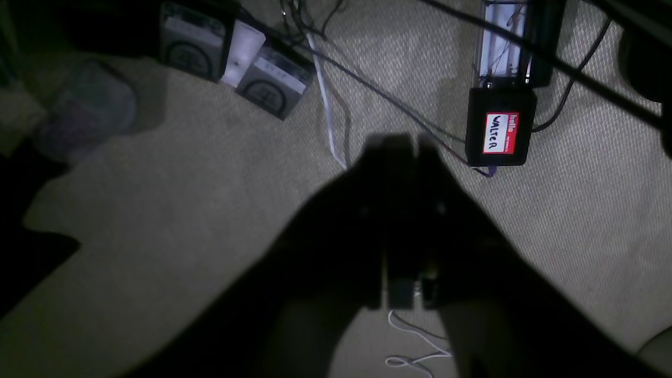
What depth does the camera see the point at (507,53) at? ~54.4 cm
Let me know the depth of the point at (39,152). ~80.8 cm
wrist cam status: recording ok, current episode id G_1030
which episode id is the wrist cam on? The wrist cam is on episode G_1030.
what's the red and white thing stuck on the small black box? A hello name sticker
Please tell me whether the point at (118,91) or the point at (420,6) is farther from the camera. The point at (118,91)
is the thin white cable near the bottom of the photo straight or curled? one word Curled
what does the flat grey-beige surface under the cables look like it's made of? It looks like a woven fabric or carpet.
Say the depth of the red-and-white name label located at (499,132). ~60.6 cm
